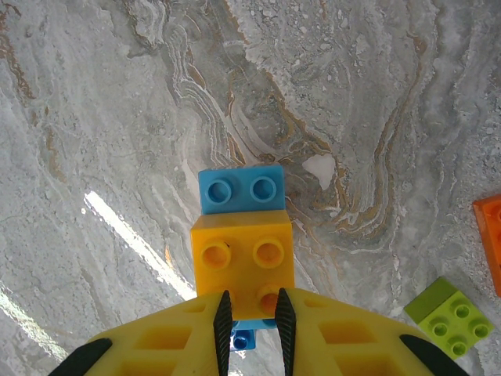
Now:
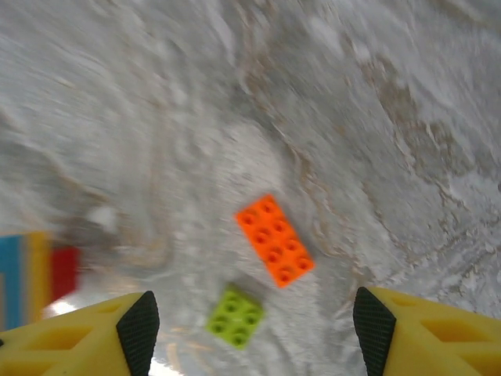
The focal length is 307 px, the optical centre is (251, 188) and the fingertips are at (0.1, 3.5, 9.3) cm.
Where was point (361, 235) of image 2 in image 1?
out of view
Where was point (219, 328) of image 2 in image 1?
[440, 330]
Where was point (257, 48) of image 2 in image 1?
out of view
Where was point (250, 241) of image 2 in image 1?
[483, 237]
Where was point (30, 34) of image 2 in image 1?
out of view
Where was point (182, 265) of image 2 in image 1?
[393, 245]
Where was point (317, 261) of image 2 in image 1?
out of view
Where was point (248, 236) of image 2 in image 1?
[485, 231]
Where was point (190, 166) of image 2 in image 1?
[438, 131]
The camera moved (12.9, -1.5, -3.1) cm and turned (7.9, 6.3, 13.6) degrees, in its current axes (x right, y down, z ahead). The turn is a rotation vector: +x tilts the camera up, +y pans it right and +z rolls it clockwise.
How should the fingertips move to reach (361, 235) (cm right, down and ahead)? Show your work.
Same point in image 1: out of view, so can't triangulate
Depth ≈ 23.7 cm
Right of the camera = (x - centre x) * depth / focal length = (361 - 251) * 23.7 / 307 = 8.5 cm
Down from the camera = (y - centre y) * depth / focal length = (235 - 188) * 23.7 / 307 = 3.6 cm
From the fingertips = (right, down, depth) - fingertips = (8.5, 3.6, 23.7) - (0.1, 3.5, 9.3) = (8.4, 0.1, 14.4) cm
Between the fingers? no
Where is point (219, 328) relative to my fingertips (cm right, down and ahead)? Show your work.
Same point in image 1: (440, 330)
Lens distortion: small
Without the rotation = (440, 330) rotated by (-7.9, -6.3, -13.6) degrees = (439, 327)
Disparity in x = 439 - 219 = 220 px
Pixels from centre = 439 - 251 = 188 px
Depth = (focal length * move right - pixels from centre * move ahead) / disparity = (307 * 12.9 - 188 * (-3.1)) / 220 = (3960.3 - (-582.8)) / 220 = 4543.1 / 220 = 20.7 cm
Right of the camera = (x - centre x) * depth / focal length = (219 - 251) * 20.7 / 307 = -2.2 cm
Down from the camera = (y - centre y) * depth / focal length = (328 - 188) * 20.7 / 307 = 9.4 cm
From the fingertips = (right, down, depth) - fingertips = (-2.2, 9.4, 20.7) - (0.1, 3.5, 9.3) = (-2.3, 5.9, 11.4) cm
Between the fingers? no
